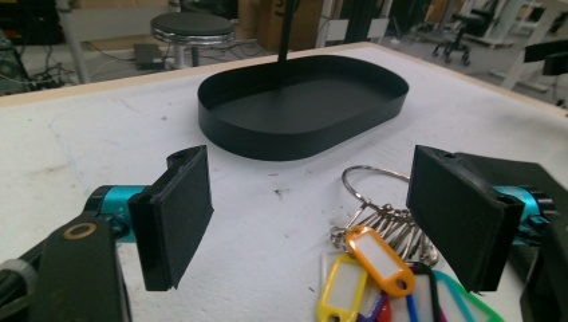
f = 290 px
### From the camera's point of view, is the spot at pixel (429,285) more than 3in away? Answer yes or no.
yes

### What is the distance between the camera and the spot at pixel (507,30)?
163.5in

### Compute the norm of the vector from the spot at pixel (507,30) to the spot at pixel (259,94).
208.7in

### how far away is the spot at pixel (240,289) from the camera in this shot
6.5in

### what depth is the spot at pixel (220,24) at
44.8in

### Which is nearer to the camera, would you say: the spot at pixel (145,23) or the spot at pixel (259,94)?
the spot at pixel (259,94)

